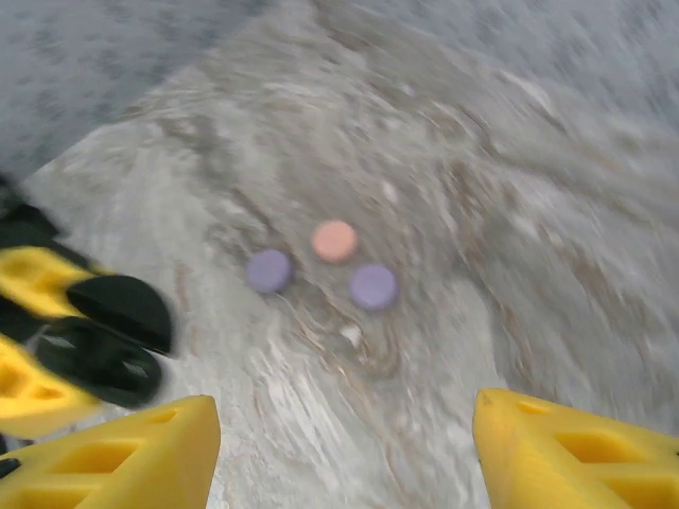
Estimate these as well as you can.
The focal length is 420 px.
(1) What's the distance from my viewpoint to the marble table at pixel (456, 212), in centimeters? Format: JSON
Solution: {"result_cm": 46.6}
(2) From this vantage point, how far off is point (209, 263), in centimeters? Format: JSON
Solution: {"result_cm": 48.2}
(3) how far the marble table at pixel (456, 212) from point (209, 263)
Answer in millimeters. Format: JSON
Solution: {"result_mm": 290}
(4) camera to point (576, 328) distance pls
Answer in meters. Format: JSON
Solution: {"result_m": 0.385}
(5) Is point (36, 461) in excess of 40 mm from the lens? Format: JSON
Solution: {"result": true}
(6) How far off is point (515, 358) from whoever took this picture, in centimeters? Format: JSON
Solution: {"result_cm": 38.0}
